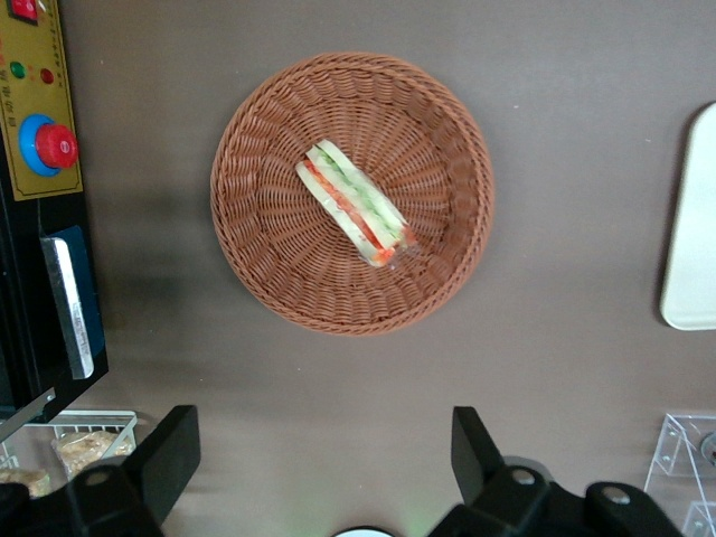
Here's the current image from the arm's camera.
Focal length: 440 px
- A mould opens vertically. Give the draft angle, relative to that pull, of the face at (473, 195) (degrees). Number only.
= 26
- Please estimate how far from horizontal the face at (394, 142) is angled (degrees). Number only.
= 8
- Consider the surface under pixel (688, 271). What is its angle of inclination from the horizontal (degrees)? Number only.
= 3
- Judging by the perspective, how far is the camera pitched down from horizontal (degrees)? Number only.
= 72
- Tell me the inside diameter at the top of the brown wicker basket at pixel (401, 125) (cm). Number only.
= 27
